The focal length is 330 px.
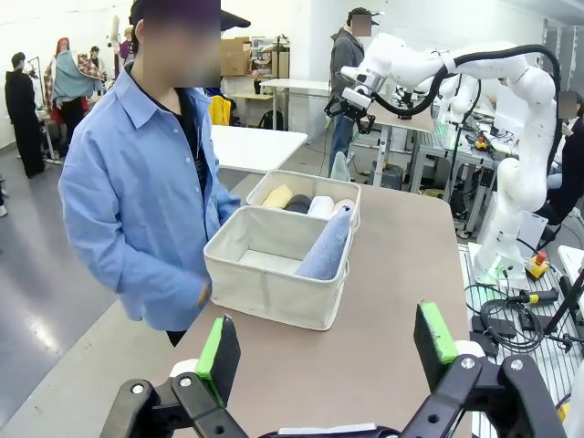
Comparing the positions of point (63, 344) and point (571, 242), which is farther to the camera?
point (571, 242)

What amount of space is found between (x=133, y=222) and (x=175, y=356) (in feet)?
0.929

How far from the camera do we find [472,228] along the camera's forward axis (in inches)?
103.04

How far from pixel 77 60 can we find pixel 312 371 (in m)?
3.701

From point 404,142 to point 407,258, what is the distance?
3.593 metres

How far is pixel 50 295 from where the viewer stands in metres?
1.820

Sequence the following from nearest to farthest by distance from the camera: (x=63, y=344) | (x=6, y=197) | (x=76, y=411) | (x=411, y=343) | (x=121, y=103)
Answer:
1. (x=121, y=103)
2. (x=411, y=343)
3. (x=76, y=411)
4. (x=63, y=344)
5. (x=6, y=197)

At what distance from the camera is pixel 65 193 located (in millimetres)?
515

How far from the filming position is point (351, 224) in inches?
31.38

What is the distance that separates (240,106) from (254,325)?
12.563ft

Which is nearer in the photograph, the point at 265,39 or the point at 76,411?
the point at 76,411

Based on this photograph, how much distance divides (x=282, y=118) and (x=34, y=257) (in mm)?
3311

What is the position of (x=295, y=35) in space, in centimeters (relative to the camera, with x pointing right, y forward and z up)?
(5.4, 368.6, 235.3)

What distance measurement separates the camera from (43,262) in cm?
210.3

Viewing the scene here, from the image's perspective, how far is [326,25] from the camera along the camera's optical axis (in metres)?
3.745

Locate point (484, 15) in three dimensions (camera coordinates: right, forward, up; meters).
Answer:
(2.609, 3.257, 2.796)

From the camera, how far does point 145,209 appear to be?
0.629 meters

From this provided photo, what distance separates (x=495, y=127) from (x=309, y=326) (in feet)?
8.516

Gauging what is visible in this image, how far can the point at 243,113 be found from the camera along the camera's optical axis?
409.3cm

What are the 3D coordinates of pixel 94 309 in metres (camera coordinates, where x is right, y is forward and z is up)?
(-1.229, 1.769, -0.542)

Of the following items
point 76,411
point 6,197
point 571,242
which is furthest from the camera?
point 6,197

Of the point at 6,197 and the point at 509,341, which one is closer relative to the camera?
the point at 509,341

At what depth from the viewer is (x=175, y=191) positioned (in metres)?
0.665
